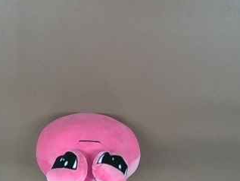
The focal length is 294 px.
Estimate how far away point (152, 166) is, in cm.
60.9
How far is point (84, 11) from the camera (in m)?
0.55
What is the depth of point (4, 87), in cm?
58.3
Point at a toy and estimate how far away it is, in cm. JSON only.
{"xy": [88, 156], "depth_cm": 44.2}
